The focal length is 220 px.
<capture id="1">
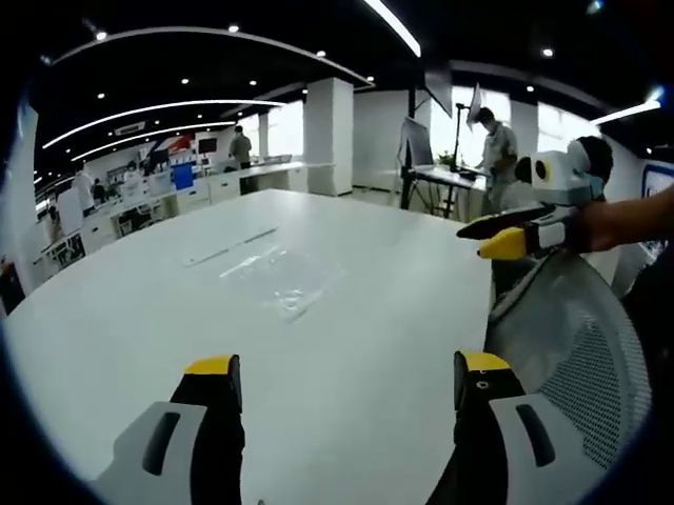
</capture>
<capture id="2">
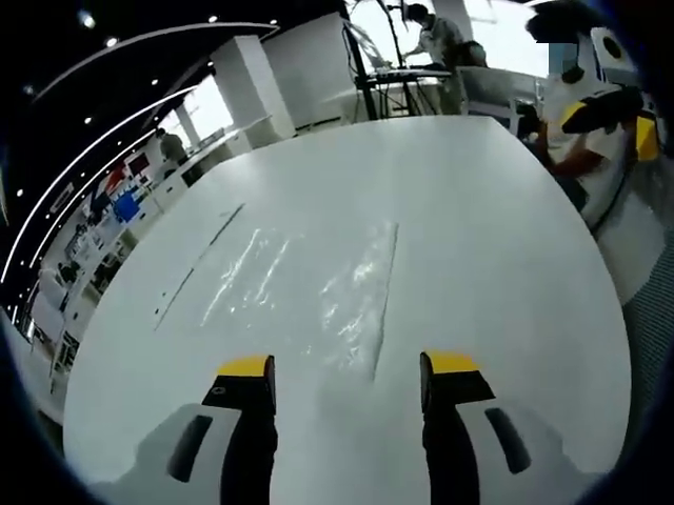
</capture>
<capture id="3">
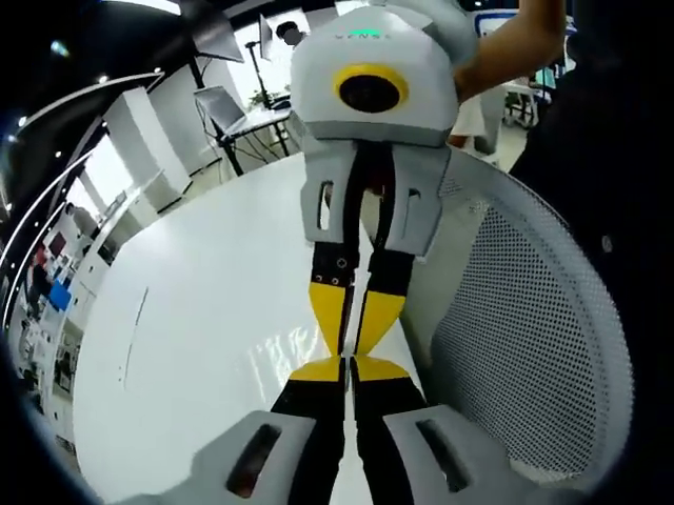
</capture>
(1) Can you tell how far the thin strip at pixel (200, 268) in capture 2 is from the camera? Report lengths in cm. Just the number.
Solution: 30.6
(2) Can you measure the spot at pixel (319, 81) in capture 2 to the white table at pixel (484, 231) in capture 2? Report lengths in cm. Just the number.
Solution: 474.9
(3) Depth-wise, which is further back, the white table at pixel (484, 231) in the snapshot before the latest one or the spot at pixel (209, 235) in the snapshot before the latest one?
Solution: spot at pixel (209, 235) in the snapshot before the latest one
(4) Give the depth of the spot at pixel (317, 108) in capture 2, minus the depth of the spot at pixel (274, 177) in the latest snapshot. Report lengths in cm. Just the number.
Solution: 330.0
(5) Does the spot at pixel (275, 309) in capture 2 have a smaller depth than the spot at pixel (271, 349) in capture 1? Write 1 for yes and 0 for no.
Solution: 1
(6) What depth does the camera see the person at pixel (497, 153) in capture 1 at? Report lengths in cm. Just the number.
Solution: 155.6
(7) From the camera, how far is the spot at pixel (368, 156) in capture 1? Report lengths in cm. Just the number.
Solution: 471.3
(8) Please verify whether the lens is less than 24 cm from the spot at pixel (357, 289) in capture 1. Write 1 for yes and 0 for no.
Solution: 0
